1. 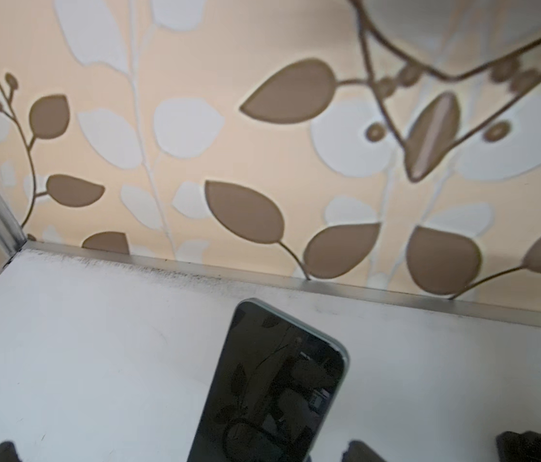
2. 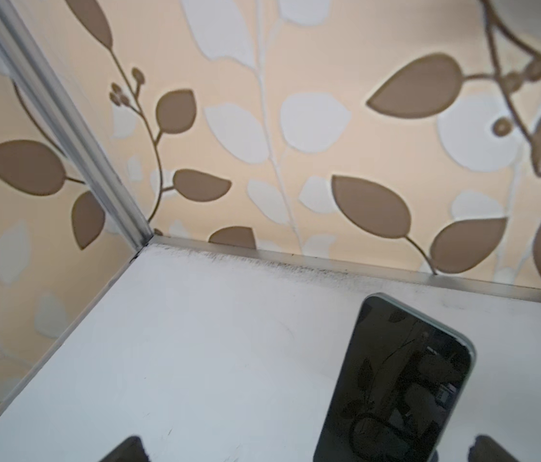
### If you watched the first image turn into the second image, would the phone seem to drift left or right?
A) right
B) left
A) right

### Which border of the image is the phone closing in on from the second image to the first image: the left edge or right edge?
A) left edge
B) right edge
A) left edge

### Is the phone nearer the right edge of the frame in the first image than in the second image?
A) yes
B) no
B) no

